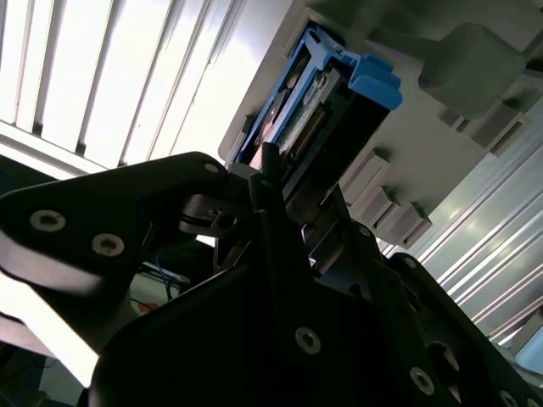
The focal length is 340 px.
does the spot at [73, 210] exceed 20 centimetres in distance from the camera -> No
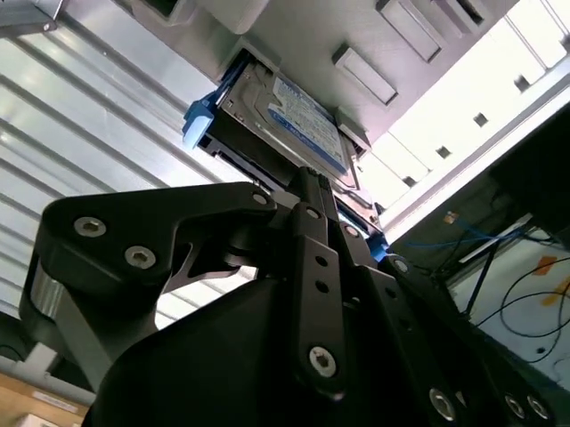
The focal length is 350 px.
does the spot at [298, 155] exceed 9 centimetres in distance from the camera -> Yes
